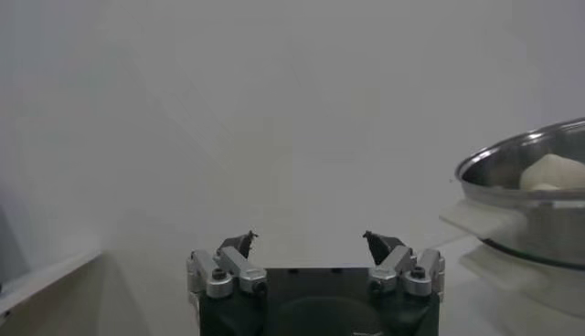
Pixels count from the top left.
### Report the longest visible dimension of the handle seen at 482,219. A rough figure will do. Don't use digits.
Three inches.

